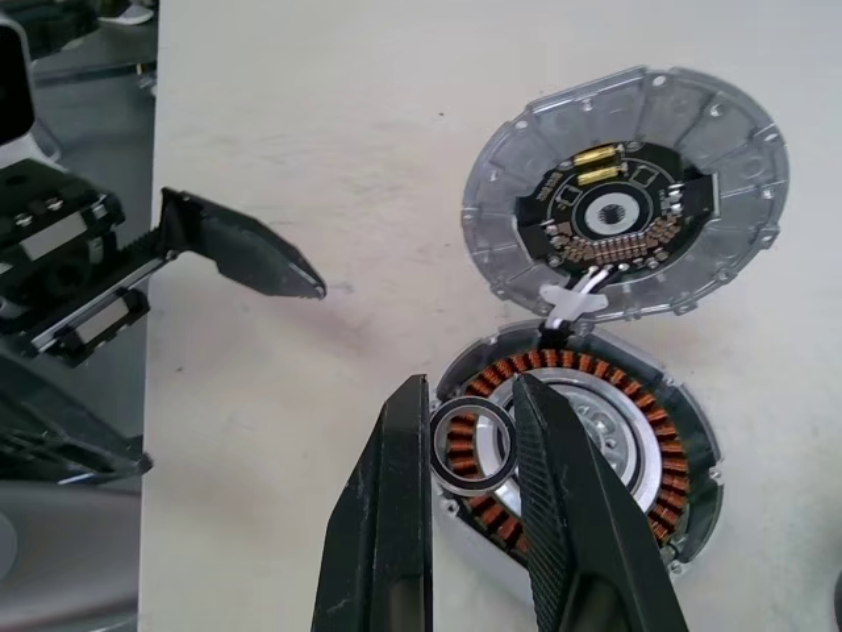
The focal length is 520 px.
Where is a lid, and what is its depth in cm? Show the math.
Location: (647, 171)
Edge pixels: (462, 213), (786, 175)
Size in pixels = √((786 − 462)² + (213 − 175)²) = 326 px
True size ≈ 8.9 cm
Distance from the camera = focal length × true size ÷ size in pixels = 520 × 8.9 ÷ 326 = 14.2 cm
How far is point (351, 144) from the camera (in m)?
0.321
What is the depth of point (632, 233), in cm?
16.1
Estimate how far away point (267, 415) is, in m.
0.202
